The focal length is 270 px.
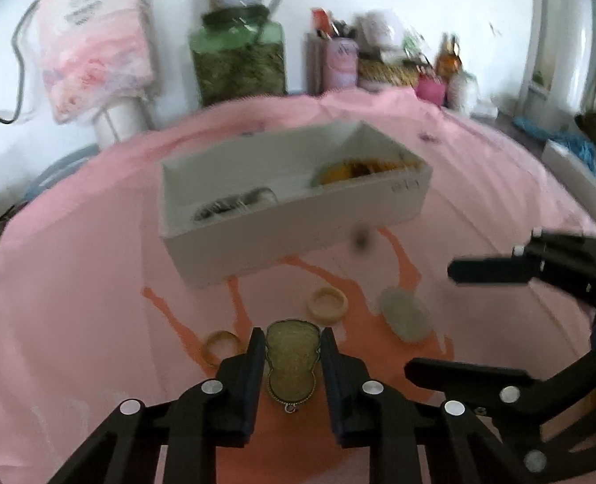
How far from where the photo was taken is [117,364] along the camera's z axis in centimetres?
11.9

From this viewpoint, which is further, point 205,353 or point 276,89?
point 276,89

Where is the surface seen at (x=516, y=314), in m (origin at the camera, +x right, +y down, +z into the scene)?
(0.151, 0.045, 0.138)

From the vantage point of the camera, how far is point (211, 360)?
0.413 ft

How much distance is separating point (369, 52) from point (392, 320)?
41.8cm

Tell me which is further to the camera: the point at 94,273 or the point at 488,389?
the point at 94,273

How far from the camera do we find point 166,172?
18.9cm

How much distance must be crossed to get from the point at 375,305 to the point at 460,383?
7.3 centimetres

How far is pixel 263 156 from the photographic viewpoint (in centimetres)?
22.0

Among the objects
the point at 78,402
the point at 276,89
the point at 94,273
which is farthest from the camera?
the point at 276,89

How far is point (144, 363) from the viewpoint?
0.122 m

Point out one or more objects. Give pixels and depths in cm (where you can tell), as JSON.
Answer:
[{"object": "yellow ring", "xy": [221, 344]}, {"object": "cream ring", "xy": [328, 307]}, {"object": "bronze oval pendant", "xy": [292, 360], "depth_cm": 11.2}]

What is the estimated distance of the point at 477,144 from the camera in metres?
0.327

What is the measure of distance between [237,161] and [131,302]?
0.445 feet

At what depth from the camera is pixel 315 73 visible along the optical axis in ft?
1.233

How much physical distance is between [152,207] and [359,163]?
17.5 cm

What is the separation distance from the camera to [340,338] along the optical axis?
5.35 inches

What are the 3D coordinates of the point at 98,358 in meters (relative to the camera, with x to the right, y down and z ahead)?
(-0.121, 0.067, 0.120)
